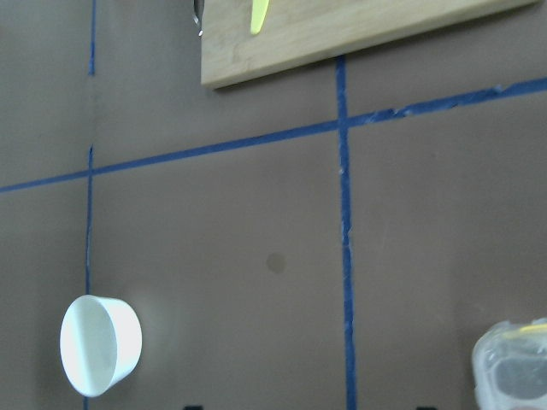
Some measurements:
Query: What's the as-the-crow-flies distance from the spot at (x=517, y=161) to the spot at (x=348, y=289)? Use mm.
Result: roughly 175 mm
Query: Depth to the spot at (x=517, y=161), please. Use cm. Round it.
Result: roughly 30 cm
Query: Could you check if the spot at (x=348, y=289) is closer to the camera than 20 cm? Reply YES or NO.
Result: NO
